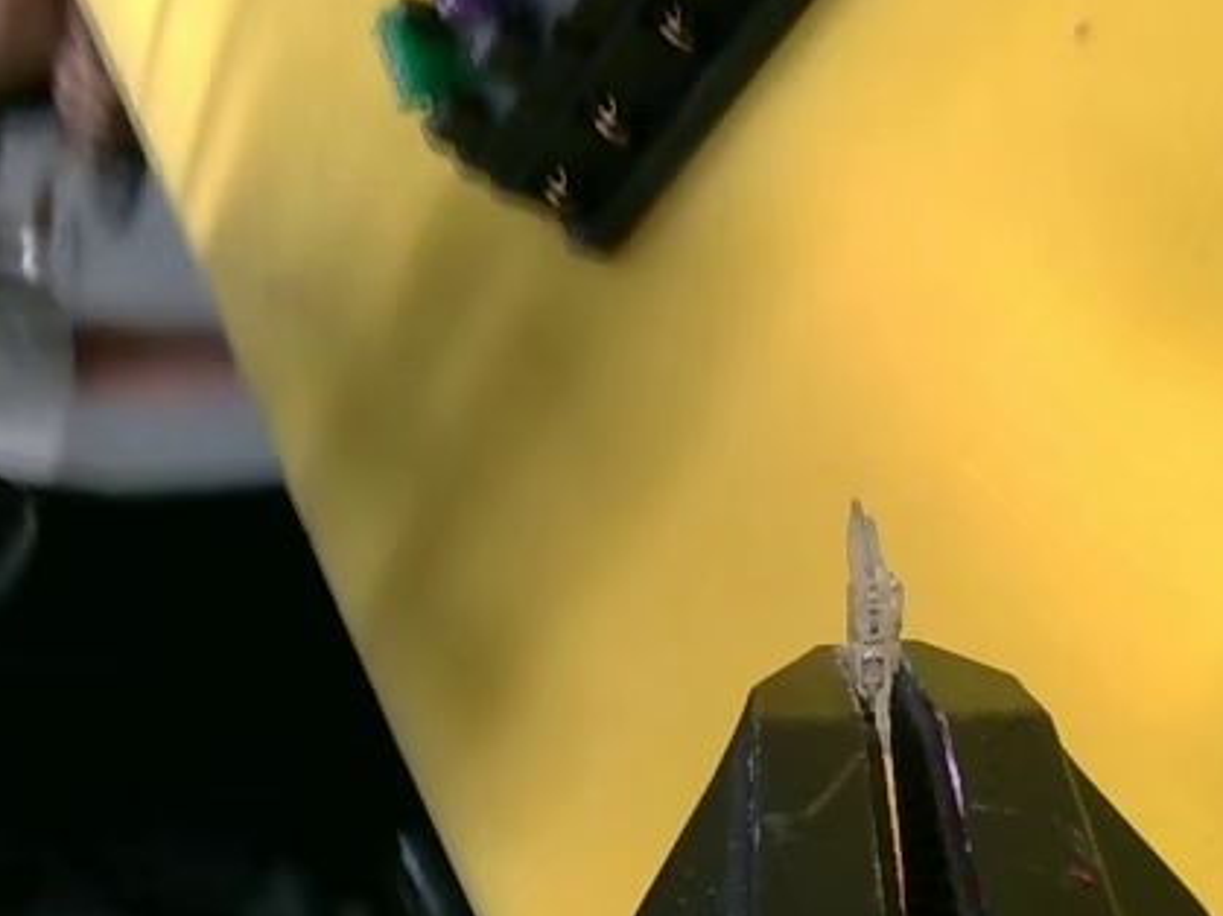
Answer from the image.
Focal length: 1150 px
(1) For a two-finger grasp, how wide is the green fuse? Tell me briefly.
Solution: Probably around 0.4 inches.
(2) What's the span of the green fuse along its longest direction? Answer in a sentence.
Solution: It's 0.6 inches long.
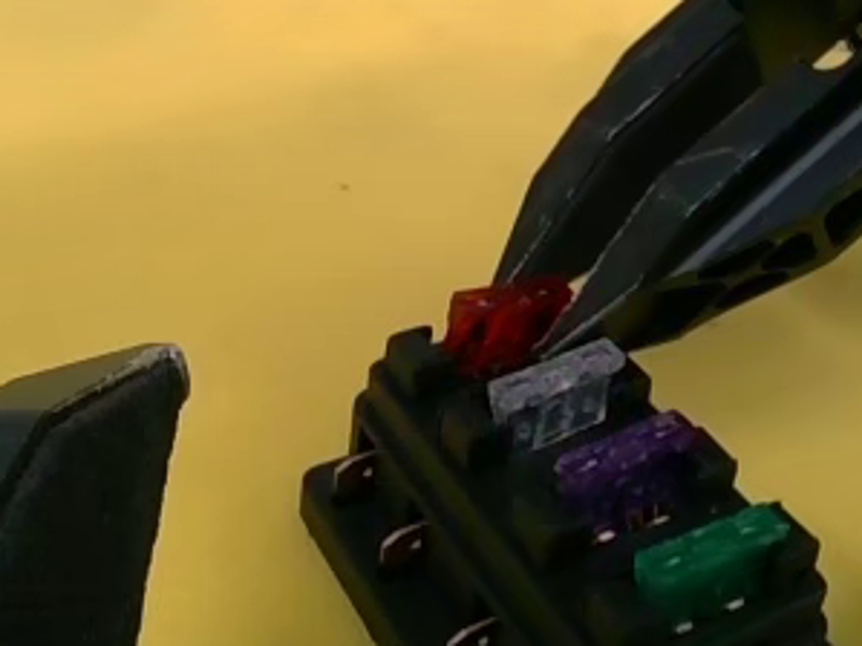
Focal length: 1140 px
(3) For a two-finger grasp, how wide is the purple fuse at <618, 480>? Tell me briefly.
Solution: Probably around 0.4 inches.
